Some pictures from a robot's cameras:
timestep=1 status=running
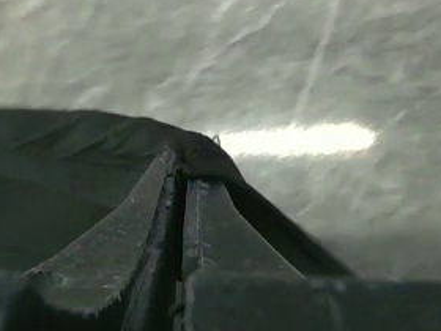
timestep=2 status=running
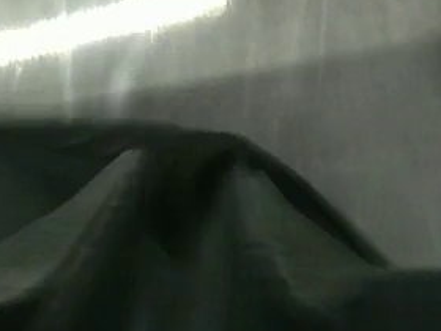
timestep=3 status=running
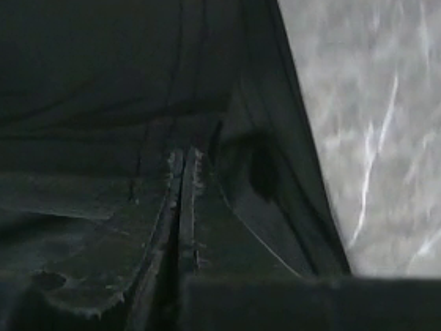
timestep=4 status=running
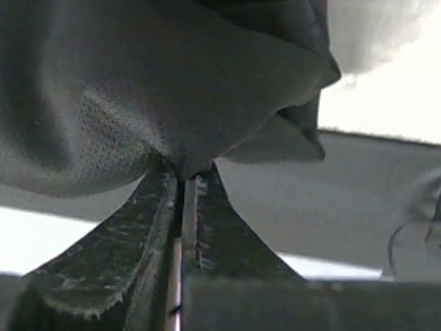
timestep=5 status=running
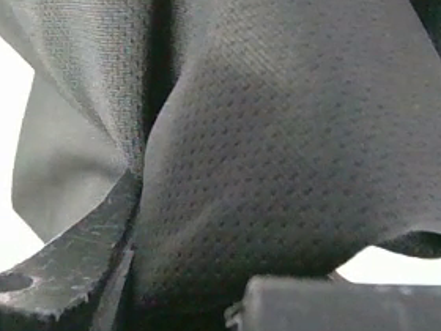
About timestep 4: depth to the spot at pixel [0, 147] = 6.0 inches
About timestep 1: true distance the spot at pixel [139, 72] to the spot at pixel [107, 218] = 20.2 inches
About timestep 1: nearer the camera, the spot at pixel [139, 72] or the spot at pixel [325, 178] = the spot at pixel [325, 178]
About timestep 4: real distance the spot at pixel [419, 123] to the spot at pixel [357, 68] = 1.8 inches
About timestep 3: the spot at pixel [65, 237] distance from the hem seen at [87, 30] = 3.9 inches
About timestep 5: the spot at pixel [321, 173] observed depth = 3.3 inches
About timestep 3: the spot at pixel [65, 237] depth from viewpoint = 11.1 inches
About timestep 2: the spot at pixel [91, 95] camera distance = 11.7 inches
